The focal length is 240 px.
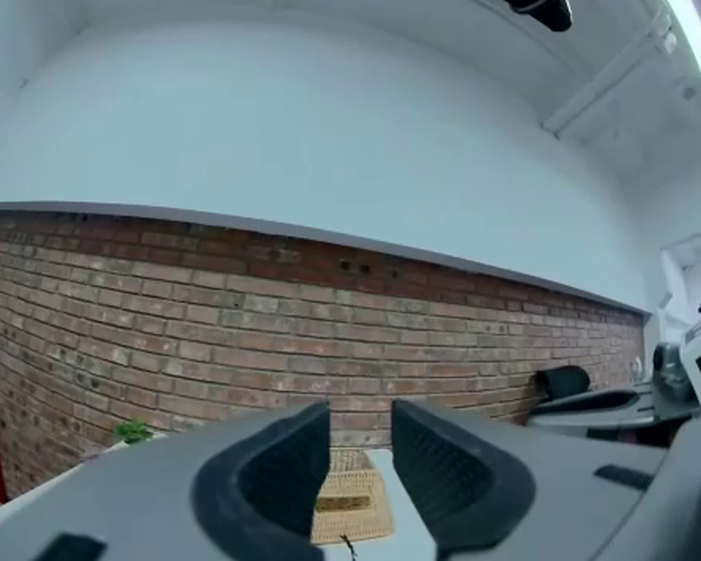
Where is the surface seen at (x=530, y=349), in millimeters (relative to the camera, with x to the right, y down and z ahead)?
(853, 323, 938)

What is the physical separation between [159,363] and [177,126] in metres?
0.80

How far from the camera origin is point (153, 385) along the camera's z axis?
22.69 inches

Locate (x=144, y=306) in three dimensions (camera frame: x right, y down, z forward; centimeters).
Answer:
(-66.6, 7.9, 63.0)

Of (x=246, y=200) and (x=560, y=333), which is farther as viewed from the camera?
(x=560, y=333)

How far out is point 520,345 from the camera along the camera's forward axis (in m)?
0.93

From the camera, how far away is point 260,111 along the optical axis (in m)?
0.74

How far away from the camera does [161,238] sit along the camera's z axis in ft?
2.28

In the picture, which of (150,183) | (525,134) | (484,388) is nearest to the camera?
(150,183)

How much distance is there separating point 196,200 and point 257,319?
1.318 ft

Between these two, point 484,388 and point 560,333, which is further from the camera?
point 560,333

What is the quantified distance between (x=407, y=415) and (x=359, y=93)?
3.808 feet

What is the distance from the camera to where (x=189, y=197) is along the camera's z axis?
613mm

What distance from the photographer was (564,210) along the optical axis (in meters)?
1.05

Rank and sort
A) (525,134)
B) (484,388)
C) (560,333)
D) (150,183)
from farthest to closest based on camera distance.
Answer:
(525,134), (560,333), (484,388), (150,183)

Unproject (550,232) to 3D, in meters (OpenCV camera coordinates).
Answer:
(0.991, -0.248, 0.958)

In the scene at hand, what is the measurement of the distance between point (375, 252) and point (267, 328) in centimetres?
46.0

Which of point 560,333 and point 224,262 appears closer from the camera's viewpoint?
point 224,262

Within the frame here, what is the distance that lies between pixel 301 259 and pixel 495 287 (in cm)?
84.4

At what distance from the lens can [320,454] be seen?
0.313ft

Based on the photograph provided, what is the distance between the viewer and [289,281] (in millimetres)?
767

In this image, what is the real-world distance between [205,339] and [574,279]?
5.356 ft

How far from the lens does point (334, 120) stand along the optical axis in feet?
2.63
